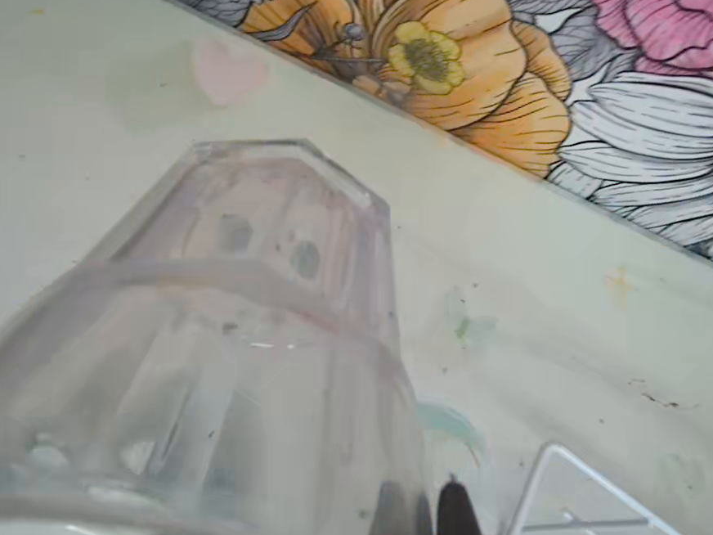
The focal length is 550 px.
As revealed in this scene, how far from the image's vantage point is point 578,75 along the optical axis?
1.146 ft

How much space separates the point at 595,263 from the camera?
42.2 cm

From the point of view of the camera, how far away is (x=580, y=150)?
41.2 cm

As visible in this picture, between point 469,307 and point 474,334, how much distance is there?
0.017 m

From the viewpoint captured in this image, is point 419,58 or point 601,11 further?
point 419,58

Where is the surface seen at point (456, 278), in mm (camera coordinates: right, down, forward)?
(72, 5, 385)

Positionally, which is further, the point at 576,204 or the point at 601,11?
the point at 576,204

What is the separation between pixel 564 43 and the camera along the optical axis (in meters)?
0.331

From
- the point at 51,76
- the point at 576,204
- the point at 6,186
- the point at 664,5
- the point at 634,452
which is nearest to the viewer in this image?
the point at 664,5

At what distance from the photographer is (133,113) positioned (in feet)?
1.178

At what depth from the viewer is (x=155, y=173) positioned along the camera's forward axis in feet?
1.153

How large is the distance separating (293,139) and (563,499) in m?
0.287

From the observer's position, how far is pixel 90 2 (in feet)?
1.221

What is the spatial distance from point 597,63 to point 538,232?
0.424 feet

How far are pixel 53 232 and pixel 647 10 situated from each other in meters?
0.359

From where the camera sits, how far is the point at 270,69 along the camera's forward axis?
0.392 metres

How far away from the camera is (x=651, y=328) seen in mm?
418

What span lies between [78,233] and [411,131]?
0.226m

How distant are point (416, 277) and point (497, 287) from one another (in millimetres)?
63

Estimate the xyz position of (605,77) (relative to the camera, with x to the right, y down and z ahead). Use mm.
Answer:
(168, -120, 341)

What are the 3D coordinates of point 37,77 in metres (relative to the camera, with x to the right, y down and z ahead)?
(-0.189, -0.109, 0.350)

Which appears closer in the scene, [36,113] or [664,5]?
[664,5]

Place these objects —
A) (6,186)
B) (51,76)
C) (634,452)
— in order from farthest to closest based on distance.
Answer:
(634,452), (51,76), (6,186)
